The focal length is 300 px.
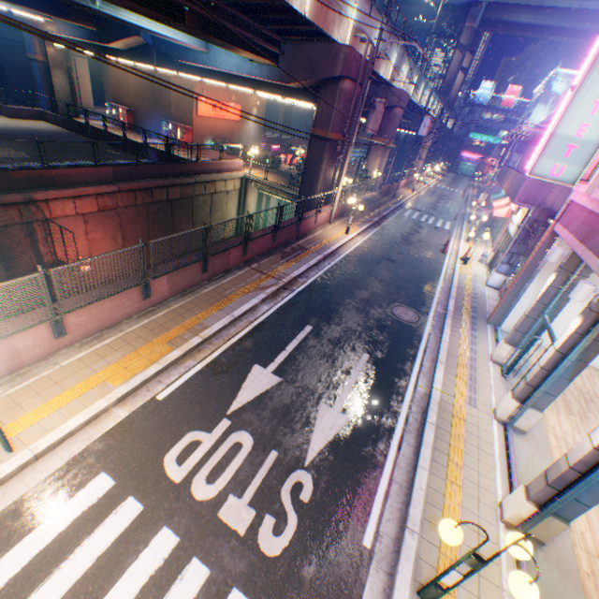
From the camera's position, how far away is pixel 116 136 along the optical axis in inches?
961

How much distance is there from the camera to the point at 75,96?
31.9m

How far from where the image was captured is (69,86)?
101 feet

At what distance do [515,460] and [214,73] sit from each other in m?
27.1

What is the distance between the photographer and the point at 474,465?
22.6 ft

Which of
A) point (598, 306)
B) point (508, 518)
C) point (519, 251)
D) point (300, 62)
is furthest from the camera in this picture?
point (300, 62)

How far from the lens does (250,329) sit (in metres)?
9.62

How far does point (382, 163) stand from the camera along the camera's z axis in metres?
31.9

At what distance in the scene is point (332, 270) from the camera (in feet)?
48.0

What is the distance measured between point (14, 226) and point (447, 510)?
19733 mm

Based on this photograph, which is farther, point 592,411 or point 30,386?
point 592,411

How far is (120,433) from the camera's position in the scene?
20.0 feet

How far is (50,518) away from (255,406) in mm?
3941

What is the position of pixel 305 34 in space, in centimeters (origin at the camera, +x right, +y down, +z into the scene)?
(33, -1455, 1642)

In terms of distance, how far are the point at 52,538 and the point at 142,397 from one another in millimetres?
2686

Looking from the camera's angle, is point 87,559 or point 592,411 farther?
point 592,411

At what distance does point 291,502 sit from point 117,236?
747 inches

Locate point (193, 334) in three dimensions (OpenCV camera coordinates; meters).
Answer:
(-3.05, 1.01, 8.60)

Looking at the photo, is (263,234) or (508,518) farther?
(263,234)

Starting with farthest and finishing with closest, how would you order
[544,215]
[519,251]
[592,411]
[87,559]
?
[519,251] → [544,215] → [592,411] → [87,559]

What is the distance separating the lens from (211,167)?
23531 millimetres

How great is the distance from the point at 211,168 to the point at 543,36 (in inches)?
2557

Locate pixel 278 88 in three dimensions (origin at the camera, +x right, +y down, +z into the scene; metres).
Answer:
(-1.39, -13.95, 19.80)
